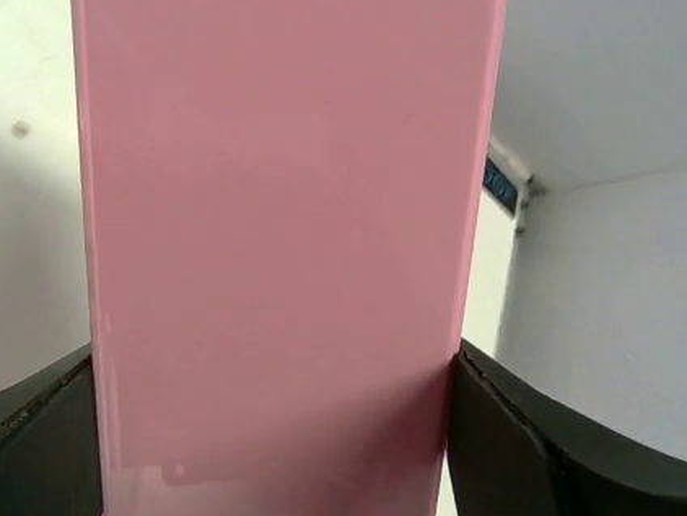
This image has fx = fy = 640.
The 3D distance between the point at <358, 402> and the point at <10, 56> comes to 24.4 centimetres.
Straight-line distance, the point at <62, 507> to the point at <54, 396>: 2.0 centimetres.
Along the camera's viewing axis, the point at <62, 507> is 10.4 centimetres out.
